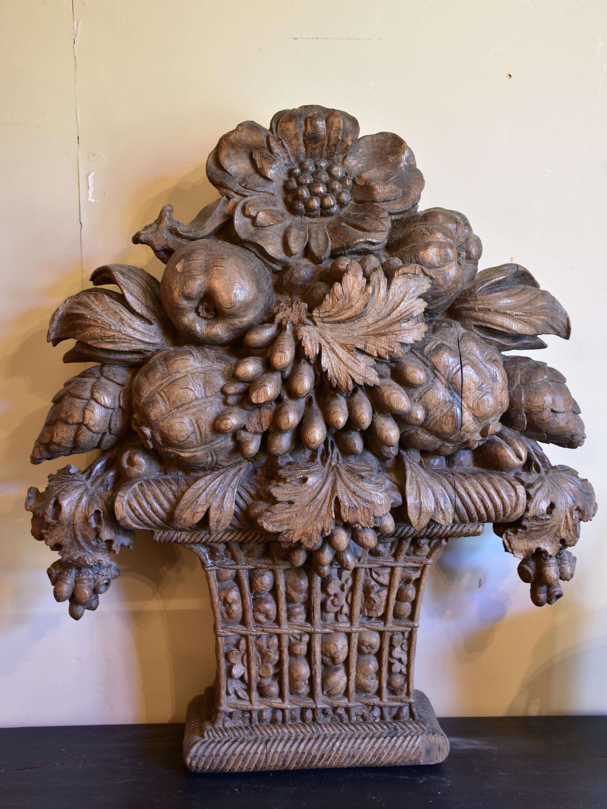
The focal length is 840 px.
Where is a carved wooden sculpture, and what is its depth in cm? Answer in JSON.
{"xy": [308, 436], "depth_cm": 88.6}
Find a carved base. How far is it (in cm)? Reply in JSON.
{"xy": [310, 742], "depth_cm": 99.1}
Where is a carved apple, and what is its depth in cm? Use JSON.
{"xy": [215, 291], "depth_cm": 88.7}
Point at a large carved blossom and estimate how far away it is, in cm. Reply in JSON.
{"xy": [276, 185], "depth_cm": 96.9}
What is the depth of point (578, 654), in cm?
115.3
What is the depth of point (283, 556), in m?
0.957
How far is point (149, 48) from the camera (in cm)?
105.4
